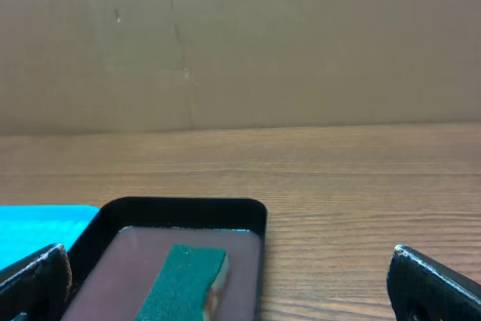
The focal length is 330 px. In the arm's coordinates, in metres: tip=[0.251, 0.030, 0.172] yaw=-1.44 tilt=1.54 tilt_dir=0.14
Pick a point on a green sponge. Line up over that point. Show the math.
Green sponge: at (181, 302)
Spot straight below the gripper: below the picture
Gap right in the picture ≈ -0.053 m
Gap up in the picture ≈ 0.110 m
Picture right, in the arm's axes = (cos(yaw), sin(yaw)) = (cos(-1.44), sin(-1.44)) = (0.130, -0.991)
Picture up, in the arm's axes = (-sin(yaw), cos(yaw)) = (0.991, 0.130)
Move = gap right * picture right + gap up * picture up = -0.053 * (0.130, -0.991) + 0.110 * (0.991, 0.130) = (0.102, 0.067) m
Goal = tip + move = (0.251, 0.030) + (0.102, 0.067) = (0.353, 0.097) m
Length of the move = sqrt(0.102^2 + 0.067^2) = 0.122 m
Lined up to begin with (within 0.02 m)? 0.122 >= 0.02, so no
